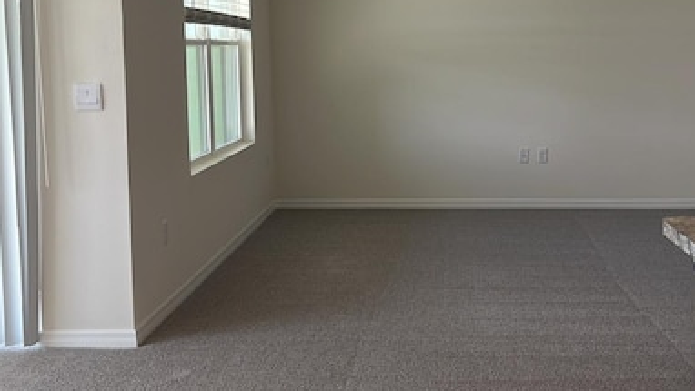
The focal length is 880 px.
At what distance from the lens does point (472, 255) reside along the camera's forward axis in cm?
540

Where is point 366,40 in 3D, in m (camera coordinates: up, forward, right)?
(1.20, 6.82, 0.15)

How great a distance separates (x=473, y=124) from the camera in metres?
6.85

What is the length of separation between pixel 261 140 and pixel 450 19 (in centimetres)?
173

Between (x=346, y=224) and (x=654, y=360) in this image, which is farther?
(x=346, y=224)

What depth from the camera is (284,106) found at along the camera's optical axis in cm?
698

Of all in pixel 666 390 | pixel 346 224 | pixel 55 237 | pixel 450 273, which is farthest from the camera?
pixel 346 224

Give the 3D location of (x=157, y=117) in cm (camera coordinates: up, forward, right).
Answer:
(37, 415, -88)

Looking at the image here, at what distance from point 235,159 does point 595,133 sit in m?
2.86

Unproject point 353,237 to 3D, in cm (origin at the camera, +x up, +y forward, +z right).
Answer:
(-28, 596, 5)

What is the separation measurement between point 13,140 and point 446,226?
10.9 feet

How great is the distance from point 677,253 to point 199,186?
2.87 metres

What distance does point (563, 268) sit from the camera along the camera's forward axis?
505 cm

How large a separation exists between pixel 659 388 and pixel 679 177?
12.7 feet

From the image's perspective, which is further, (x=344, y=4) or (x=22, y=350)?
(x=344, y=4)

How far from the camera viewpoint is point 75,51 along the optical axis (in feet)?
12.2

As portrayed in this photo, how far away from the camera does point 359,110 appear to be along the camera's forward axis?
692 cm

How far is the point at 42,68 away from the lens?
372 cm

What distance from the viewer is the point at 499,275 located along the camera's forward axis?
16.1ft

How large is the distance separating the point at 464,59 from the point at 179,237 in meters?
3.12

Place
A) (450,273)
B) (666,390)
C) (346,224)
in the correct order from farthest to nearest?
(346,224) > (450,273) > (666,390)

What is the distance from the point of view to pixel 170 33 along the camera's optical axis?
14.3ft

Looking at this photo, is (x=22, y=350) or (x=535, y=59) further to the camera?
(x=535, y=59)
